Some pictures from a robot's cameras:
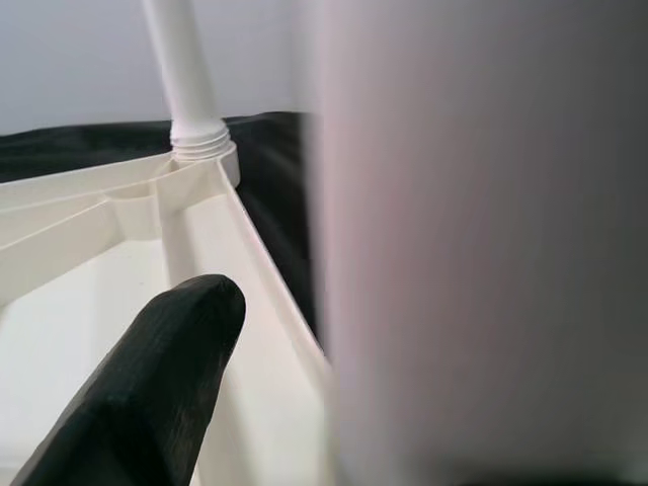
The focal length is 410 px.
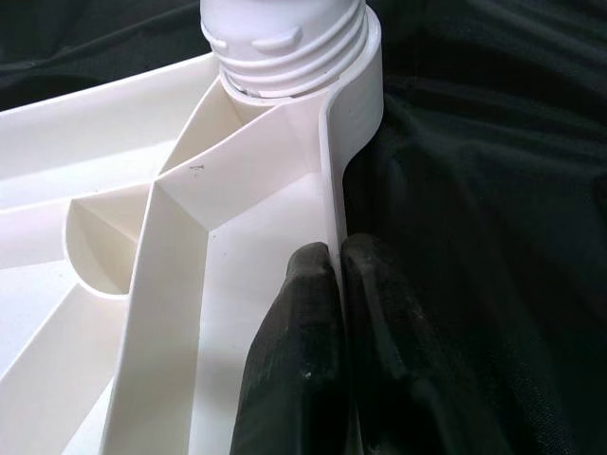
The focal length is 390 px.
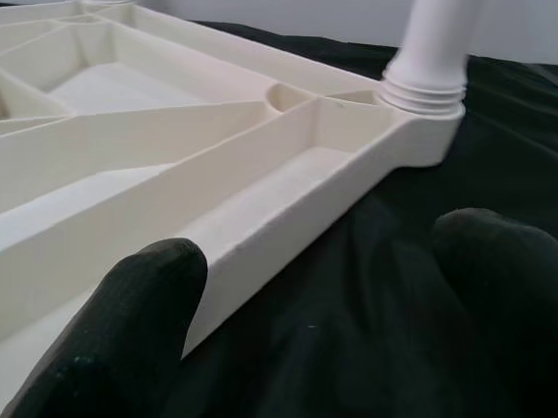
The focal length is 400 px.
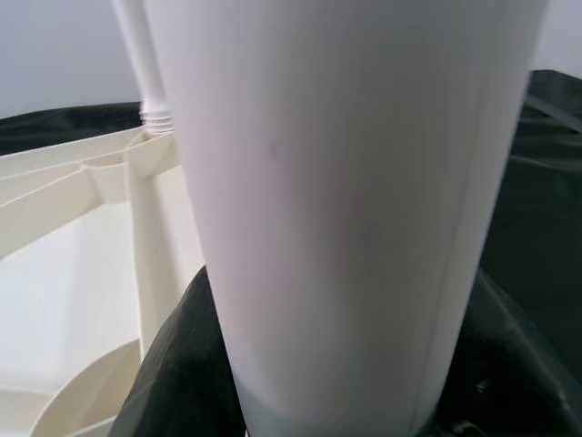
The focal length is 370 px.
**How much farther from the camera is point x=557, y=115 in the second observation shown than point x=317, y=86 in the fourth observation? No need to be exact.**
68 mm

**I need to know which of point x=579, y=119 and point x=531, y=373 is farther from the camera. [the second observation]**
point x=579, y=119

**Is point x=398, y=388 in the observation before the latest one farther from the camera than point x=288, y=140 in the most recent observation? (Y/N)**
Y

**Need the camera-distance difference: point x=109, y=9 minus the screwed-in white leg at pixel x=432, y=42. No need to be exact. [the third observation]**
137 mm

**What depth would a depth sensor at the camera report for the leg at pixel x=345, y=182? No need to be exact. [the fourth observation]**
49 mm

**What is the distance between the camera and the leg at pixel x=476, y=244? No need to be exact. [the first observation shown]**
60 mm

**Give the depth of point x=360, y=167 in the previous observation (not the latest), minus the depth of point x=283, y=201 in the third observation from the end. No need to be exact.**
41 mm

